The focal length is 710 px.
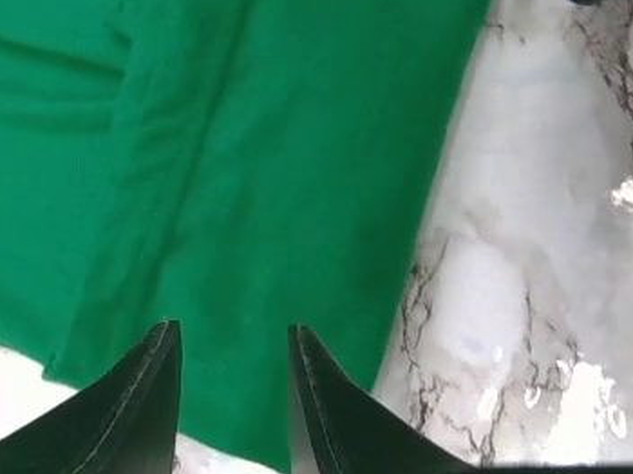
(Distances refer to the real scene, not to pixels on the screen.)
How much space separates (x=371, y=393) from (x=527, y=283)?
55 mm

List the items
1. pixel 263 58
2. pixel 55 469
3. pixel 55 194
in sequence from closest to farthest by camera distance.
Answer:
pixel 55 469 → pixel 263 58 → pixel 55 194

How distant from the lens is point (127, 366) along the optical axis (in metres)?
0.12

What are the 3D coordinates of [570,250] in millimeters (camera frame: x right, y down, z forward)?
(72, 4, 207)

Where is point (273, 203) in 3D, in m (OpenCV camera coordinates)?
(-0.012, -0.009, 0.201)

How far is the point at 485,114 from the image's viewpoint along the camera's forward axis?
0.697ft

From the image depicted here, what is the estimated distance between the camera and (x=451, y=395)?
0.21 meters

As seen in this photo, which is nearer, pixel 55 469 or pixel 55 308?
pixel 55 469

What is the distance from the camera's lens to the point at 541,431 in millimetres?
205

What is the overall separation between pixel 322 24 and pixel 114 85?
0.07m

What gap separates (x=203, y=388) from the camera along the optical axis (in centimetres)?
20.4

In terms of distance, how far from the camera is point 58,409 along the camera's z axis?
0.310 ft

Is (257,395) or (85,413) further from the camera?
(257,395)

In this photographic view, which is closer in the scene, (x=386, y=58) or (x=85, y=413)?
(x=85, y=413)

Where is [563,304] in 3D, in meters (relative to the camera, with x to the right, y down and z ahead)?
(0.070, 0.019, 0.206)

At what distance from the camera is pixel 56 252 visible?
8.64 inches

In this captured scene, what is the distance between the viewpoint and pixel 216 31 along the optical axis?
7.92 inches

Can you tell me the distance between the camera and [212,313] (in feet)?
0.66

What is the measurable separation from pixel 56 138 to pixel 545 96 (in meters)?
0.15

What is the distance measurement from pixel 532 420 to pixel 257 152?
0.359ft

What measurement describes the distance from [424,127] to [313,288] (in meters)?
0.06

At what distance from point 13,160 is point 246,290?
0.300 feet

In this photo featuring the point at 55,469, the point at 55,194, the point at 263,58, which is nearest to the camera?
the point at 55,469
